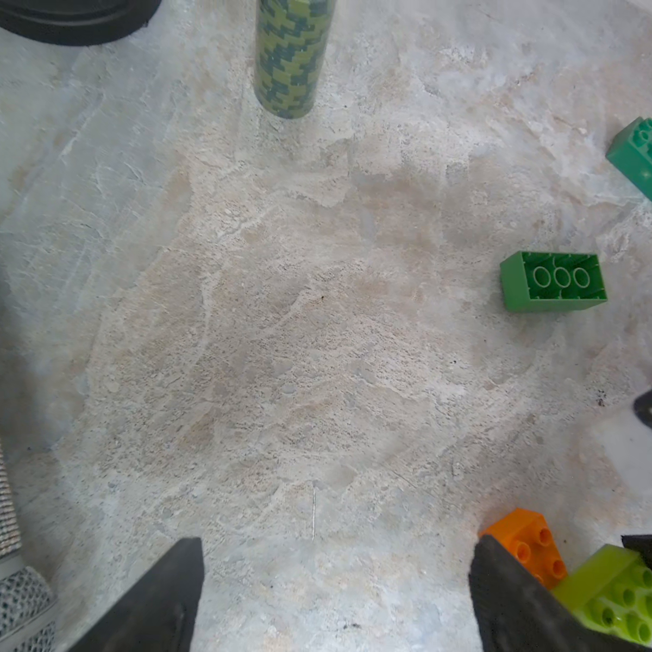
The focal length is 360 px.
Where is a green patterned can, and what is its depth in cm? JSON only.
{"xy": [292, 21], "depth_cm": 17.5}
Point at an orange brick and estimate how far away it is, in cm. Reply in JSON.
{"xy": [520, 531], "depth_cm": 19.1}
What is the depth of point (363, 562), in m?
0.183
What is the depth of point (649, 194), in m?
0.297
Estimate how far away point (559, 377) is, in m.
0.239
